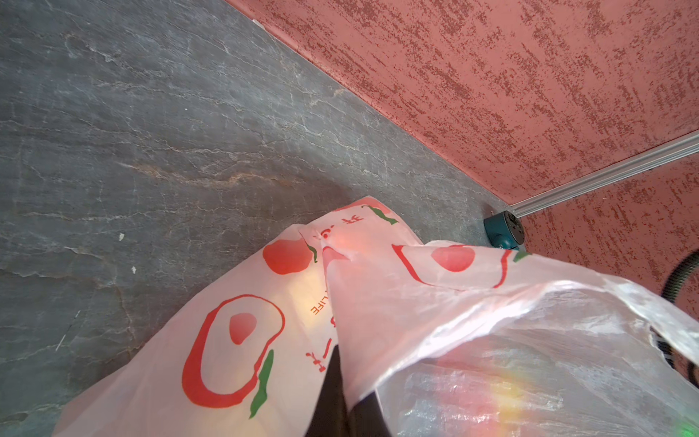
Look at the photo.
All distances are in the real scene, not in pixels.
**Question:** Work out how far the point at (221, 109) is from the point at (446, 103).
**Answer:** roughly 444 mm

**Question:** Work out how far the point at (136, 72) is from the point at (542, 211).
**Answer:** roughly 1018 mm

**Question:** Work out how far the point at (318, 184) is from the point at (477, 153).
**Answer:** roughly 492 mm

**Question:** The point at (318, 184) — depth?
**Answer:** roughly 360 mm

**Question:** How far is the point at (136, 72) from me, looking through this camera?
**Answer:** roughly 266 mm

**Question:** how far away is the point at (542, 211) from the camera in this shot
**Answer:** roughly 794 mm

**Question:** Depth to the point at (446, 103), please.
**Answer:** roughly 530 mm

